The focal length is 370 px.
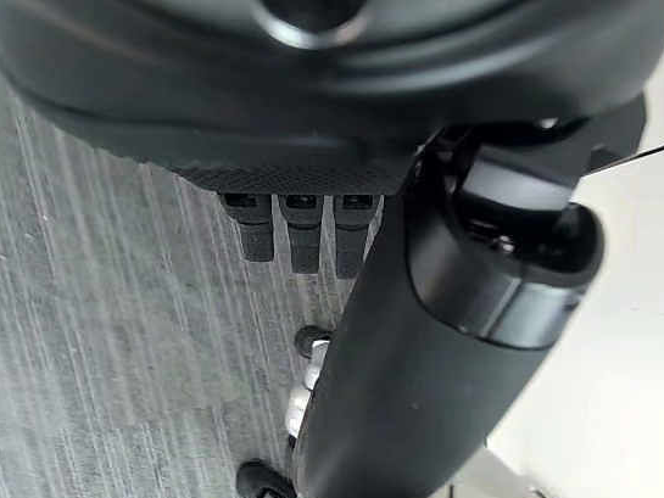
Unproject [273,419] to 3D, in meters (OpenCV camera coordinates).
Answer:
(-0.089, 0.262, 0.572)

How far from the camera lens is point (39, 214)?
1.720 feet

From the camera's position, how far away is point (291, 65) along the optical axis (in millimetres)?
49

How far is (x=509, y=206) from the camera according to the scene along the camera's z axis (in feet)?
0.204

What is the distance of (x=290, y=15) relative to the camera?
0.149ft

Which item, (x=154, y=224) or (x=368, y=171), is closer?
(x=368, y=171)

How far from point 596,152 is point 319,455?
9.4cm

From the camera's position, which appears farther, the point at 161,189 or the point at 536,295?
the point at 161,189

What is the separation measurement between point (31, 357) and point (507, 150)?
661mm

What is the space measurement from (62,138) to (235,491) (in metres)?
0.576

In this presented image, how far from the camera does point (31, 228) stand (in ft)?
1.714

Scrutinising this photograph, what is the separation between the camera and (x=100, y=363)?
0.533 metres

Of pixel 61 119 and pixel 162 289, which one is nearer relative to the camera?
pixel 61 119

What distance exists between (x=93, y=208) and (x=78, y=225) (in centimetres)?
3.0

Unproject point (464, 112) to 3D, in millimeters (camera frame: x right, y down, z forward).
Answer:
(19, -20, 53)

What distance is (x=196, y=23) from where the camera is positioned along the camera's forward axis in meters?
0.046

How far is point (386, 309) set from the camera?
0.227ft

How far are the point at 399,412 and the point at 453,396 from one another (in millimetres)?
13

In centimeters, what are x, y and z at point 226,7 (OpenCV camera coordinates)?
(-1.3, -2.9, 4.4)

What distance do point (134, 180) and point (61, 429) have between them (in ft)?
1.198

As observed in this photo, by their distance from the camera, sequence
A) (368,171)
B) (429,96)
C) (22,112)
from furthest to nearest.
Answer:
(22,112)
(368,171)
(429,96)

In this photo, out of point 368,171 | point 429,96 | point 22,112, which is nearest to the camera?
point 429,96

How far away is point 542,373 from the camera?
446mm
